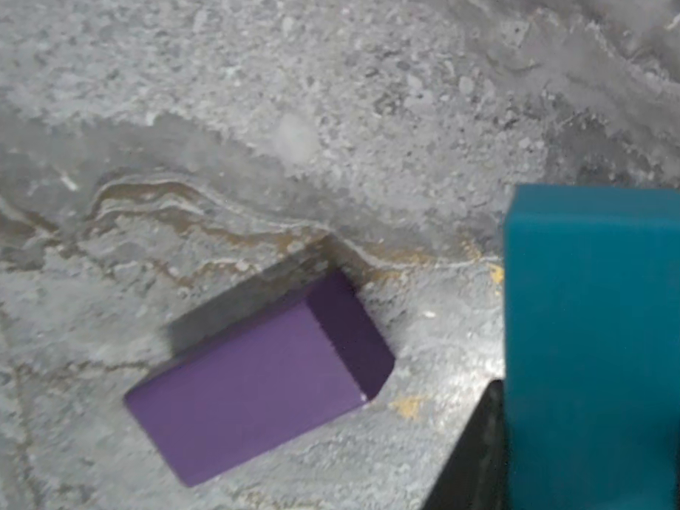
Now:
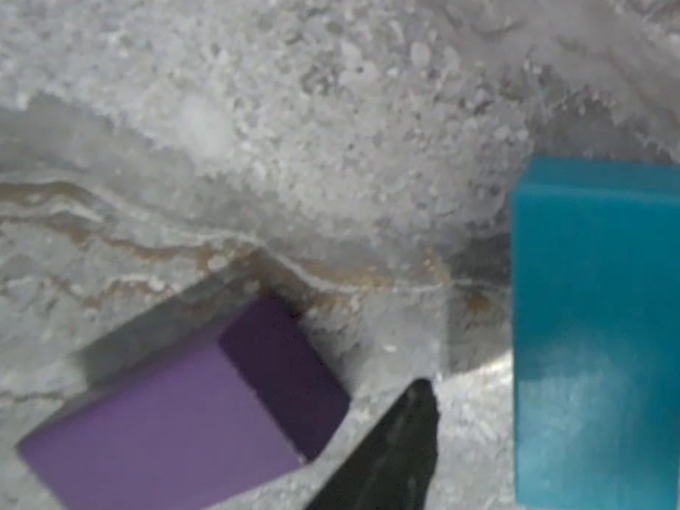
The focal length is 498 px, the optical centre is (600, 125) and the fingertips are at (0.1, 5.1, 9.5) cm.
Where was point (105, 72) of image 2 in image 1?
[220, 97]
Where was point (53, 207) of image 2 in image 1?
[163, 203]
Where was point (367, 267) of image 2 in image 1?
[416, 248]
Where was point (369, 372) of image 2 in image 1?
[412, 334]
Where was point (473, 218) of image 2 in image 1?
[500, 207]
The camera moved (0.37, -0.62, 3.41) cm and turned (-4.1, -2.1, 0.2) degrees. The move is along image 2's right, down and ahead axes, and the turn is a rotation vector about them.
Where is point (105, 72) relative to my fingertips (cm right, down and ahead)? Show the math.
In image 1: (220, 97)
Lens distortion: small
Without the rotation = (220, 97) rotated by (4.1, 2.1, -0.2) degrees = (246, 64)
Shift in x = 246 - 105 = 141 px
Pixels from centre = 246 - 600 = -354 px
Depth = (focal length * move right - pixels from centre * move ahead) / shift = (498 * 0.37 - (-354) * 3.41) / 141 = (184.26 - (-1207.14)) / 141 = 1391.4 / 141 = 9.9 cm
Right of the camera = (x - centre x) * depth / focal length = (105 - 600) * 9.9 / 498 = -9.8 cm
Down from the camera = (y - centre y) * depth / focal length = (72 - 125) * 9.9 / 498 = -1.1 cm
Offset = (right, down, depth) - fingertips = (-9.8, -1.1, 9.9) - (0.1, 5.1, 9.5) = (-9.9, -6.2, 0.4) cm
Between the fingers? no
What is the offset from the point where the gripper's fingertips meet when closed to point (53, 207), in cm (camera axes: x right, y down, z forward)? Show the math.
In image 1: (163, 203)
Lens distortion: small
Without the rotation = (163, 203) rotated by (4.1, 2.1, -0.2) degrees = (198, 166)
Shift in x = 198 - 53 = 145 px
Pixels from centre = 198 - 600 = -402 px
Depth = (focal length * move right - pixels from centre * move ahead) / shift = (498 * 0.37 - (-402) * 3.41) / 145 = (184.26 - (-1370.82)) / 145 = 1555.08 / 145 = 10.7 cm
Right of the camera = (x - centre x) * depth / focal length = (53 - 600) * 10.7 / 498 = -11.8 cm
Down from the camera = (y - centre y) * depth / focal length = (207 - 125) * 10.7 / 498 = 1.8 cm
Offset = (right, down, depth) - fingertips = (-11.8, 1.8, 10.7) - (0.1, 5.1, 9.5) = (-11.9, -3.3, 1.2) cm
Between the fingers? no
